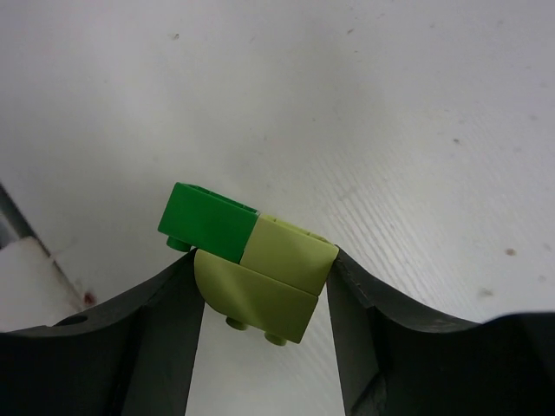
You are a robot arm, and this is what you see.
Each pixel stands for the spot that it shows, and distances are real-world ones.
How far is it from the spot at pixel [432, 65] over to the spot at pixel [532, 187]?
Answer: roughly 9.0 centimeters
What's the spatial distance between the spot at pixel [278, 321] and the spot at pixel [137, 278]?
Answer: roughly 8.6 centimeters
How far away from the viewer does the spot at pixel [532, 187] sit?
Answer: roughly 19.2 centimeters
